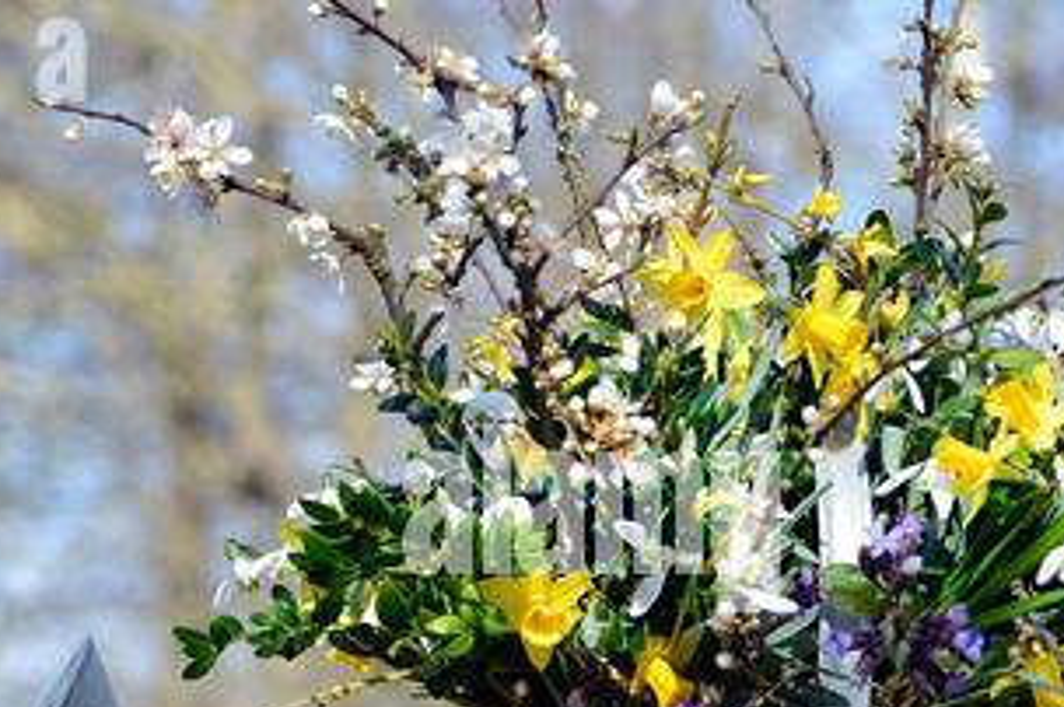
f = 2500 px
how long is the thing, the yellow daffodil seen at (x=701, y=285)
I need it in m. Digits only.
0.054
